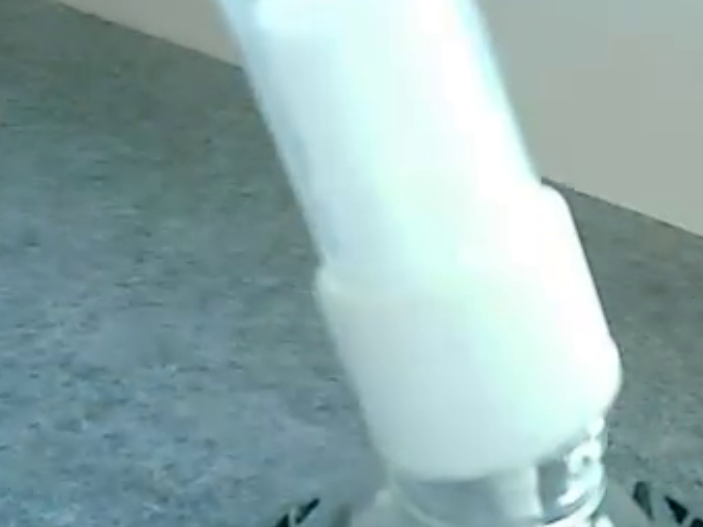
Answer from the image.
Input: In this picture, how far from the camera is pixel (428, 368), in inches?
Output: That's 3.1 inches.
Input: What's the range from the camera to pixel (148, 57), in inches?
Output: Close to 23.6 inches.
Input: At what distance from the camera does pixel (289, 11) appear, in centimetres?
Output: Somewhere near 7.4 centimetres.
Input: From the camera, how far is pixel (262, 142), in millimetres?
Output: Approximately 518 millimetres.
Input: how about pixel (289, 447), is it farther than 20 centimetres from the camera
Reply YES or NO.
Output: YES.
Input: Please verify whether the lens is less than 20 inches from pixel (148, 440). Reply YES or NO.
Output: YES.
